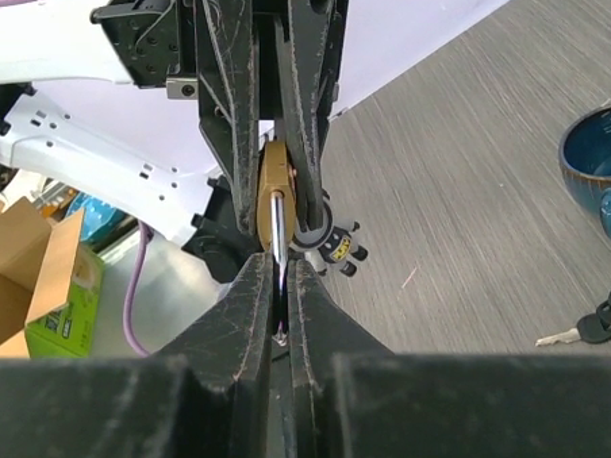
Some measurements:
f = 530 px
Query: Give a pixel on the shackle, and its distance along the optical axis in m.
Result: (x=279, y=237), 0.158 m
Query: Estimate the camera's range to the surface at (x=348, y=158). Use m. Just the number.
Result: 0.685
Query: closer one? the small figure charm / the surface at (x=262, y=287)
Result: surface at (x=262, y=287)
